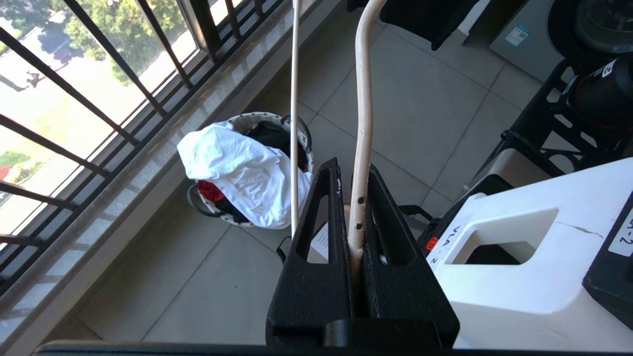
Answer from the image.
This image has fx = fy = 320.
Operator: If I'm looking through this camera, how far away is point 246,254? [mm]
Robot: 1260 mm
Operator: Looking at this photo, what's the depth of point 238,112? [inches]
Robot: 51.1 in
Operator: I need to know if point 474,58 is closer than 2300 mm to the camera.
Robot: yes
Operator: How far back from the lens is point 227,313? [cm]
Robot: 120.5 cm
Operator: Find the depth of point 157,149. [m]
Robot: 1.060 m
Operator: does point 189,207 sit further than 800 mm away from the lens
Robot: yes
